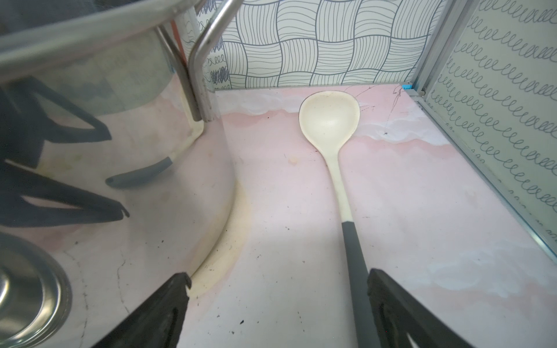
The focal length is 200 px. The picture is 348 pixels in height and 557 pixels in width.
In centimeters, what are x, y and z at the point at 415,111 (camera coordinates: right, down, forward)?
(22.8, -8.9, 31.7)

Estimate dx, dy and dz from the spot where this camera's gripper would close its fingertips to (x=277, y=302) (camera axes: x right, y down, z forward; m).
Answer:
(0.001, 0.048, 0.060)

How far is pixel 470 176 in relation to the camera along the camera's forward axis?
231mm

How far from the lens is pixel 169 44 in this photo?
82 mm

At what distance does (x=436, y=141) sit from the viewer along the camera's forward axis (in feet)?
0.887

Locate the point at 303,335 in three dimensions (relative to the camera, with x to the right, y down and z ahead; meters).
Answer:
(0.020, 0.113, 0.142)

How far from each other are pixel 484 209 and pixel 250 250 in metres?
0.245

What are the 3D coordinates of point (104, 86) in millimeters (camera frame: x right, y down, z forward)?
(-57, -26, 64)

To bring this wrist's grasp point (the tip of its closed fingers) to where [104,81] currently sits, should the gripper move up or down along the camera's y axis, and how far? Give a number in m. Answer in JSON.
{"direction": "up", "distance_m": 0.078}

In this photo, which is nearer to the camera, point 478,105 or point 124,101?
point 124,101

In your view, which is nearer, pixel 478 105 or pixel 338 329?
pixel 338 329

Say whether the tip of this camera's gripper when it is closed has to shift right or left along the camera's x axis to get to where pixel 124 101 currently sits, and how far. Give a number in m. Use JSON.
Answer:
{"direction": "left", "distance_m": 0.057}

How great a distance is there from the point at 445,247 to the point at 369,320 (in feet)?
0.335

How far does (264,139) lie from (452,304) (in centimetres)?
24.6

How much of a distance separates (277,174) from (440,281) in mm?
176

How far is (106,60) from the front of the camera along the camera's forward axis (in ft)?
0.201

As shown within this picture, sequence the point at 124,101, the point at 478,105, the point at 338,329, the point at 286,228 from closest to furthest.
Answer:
1. the point at 124,101
2. the point at 338,329
3. the point at 286,228
4. the point at 478,105

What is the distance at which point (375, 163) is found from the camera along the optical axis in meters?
0.248

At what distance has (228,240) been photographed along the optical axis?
188 mm

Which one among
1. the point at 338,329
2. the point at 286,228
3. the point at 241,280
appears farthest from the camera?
the point at 286,228

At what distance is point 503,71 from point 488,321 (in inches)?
12.38

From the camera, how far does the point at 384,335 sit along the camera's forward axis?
0.082 meters

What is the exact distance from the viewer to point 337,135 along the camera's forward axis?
273 millimetres

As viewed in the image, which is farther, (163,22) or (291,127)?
(291,127)

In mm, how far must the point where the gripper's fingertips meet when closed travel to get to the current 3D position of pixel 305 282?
82

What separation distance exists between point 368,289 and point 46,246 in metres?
0.139

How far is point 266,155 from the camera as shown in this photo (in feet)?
0.856
